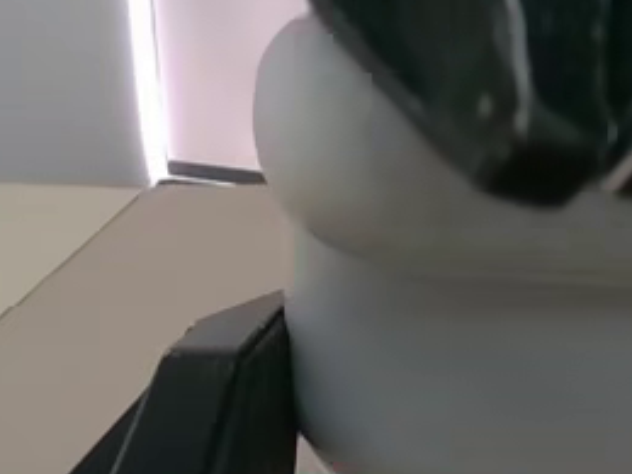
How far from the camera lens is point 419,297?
83 mm

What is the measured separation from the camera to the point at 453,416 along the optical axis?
0.09 meters

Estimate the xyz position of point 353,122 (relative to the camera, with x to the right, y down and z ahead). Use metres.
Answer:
(0.003, -0.008, 0.070)

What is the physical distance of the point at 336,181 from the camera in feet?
0.24

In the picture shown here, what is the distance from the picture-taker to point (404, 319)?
0.08 m

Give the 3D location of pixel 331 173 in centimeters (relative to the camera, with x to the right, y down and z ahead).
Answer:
(0.1, -0.5, 7.2)

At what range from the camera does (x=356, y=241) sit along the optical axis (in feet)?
0.25

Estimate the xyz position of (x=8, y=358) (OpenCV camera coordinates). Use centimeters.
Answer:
(-14.5, 5.9, 48.0)

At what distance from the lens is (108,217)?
2.208 feet

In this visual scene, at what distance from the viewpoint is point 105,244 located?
0.63 metres

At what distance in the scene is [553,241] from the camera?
0.07 meters

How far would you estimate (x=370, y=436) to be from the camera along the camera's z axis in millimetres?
91
